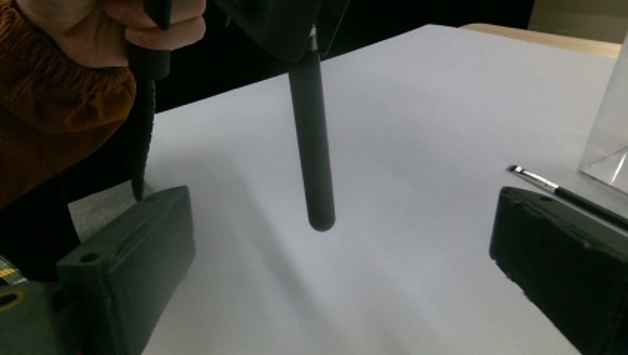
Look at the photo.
pixel [369, 76] z-depth: 434 millimeters.
pixel [64, 215] range from camera: 401 millimeters.
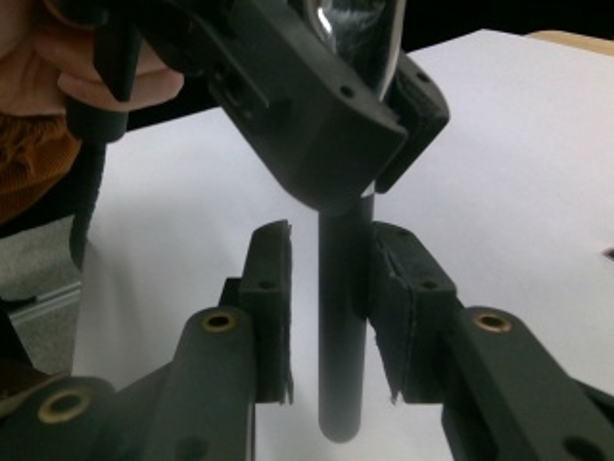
pixel [480, 421] z-depth: 62 millimeters.
pixel [409, 100] range from camera: 83 millimeters.
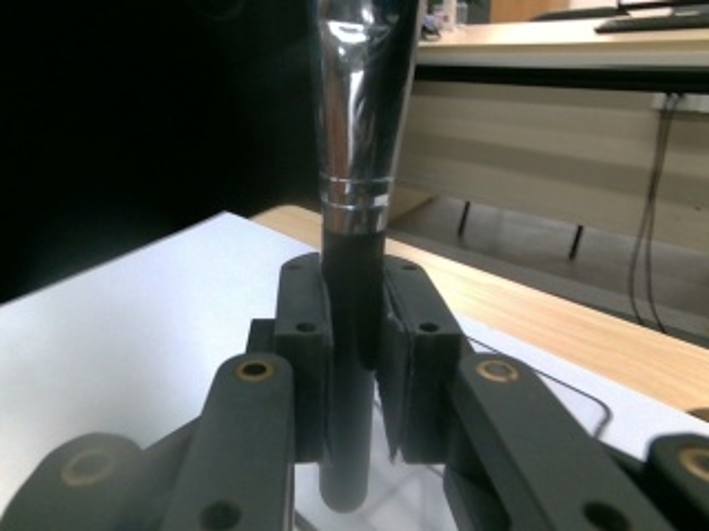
pixel [368, 352] z-depth: 90 millimeters.
pixel [632, 78] range from camera: 864 millimeters.
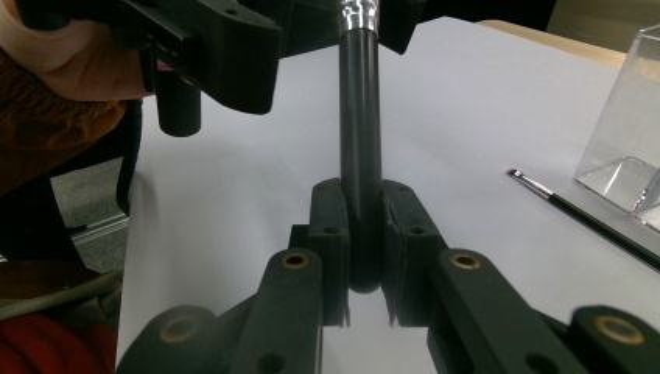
pixel [72, 296] z-depth: 311 millimeters.
pixel [282, 97] range from camera: 400 millimeters.
